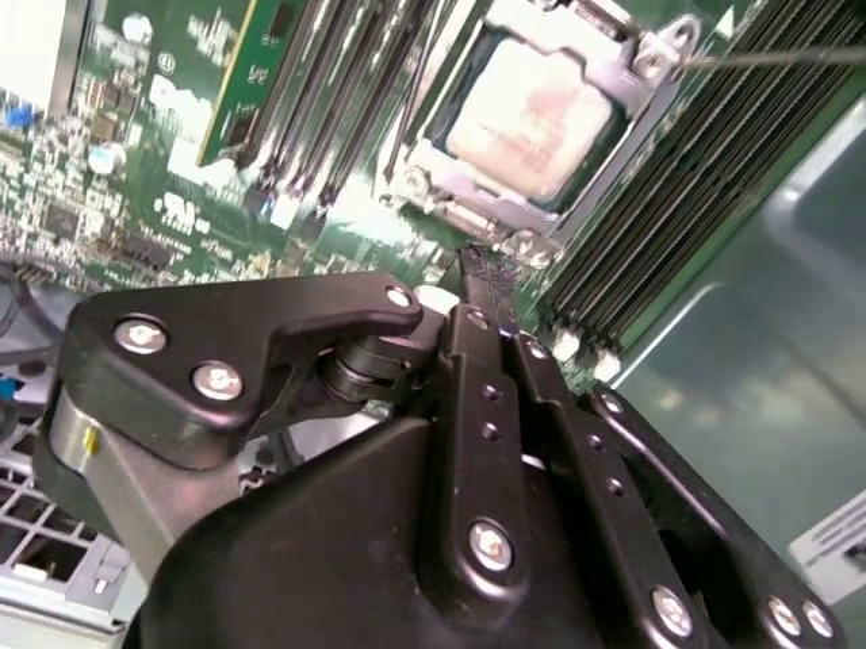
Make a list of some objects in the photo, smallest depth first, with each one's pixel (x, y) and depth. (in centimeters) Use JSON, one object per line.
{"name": "green RAM module", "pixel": [268, 27], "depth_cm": 14.5}
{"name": "silver CPU processor", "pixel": [533, 115], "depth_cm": 17.1}
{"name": "green motherboard", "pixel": [131, 184], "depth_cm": 19.1}

